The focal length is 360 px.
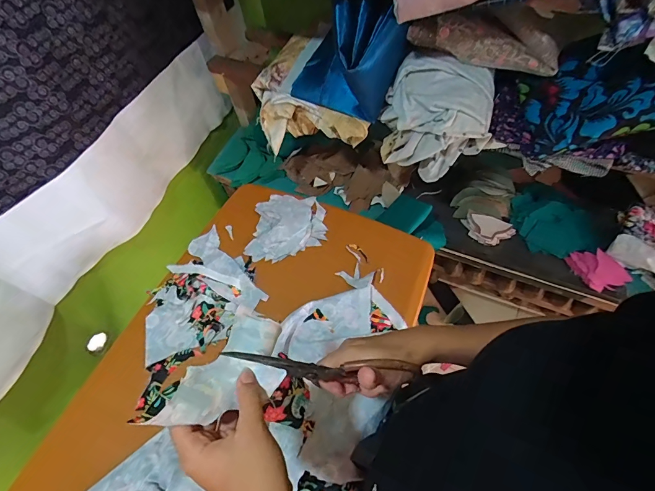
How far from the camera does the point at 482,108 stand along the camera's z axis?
1.969ft

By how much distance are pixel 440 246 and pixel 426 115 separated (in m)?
0.322

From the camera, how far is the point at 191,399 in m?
0.291

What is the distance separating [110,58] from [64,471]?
0.746 meters

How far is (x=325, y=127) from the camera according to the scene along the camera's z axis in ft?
2.337

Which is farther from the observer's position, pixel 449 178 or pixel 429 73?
pixel 449 178

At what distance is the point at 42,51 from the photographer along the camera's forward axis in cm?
61.8

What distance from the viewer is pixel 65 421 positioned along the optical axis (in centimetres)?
62.9

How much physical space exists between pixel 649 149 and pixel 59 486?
1.070m

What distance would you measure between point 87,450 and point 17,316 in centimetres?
32.0

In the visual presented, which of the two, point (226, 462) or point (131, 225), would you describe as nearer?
point (226, 462)

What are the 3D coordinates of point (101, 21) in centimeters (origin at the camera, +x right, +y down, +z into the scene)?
(-42.7, -42.6, 69.8)

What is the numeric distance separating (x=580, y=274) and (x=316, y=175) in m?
0.643

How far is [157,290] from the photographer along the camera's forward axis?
0.725 metres

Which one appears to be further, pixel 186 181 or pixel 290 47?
pixel 186 181

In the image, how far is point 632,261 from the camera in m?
0.730

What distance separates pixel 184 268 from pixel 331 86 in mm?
458

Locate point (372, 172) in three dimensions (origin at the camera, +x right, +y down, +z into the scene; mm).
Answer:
(121, -195, 958)

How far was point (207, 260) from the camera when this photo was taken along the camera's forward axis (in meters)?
0.745

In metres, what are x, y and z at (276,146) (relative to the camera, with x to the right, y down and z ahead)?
(-0.107, -0.212, 0.773)

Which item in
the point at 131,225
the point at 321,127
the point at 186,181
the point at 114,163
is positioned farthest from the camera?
the point at 186,181

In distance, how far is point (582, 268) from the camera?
29.60 inches

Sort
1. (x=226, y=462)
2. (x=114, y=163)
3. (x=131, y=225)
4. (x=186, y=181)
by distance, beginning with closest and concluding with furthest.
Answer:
(x=226, y=462), (x=114, y=163), (x=131, y=225), (x=186, y=181)
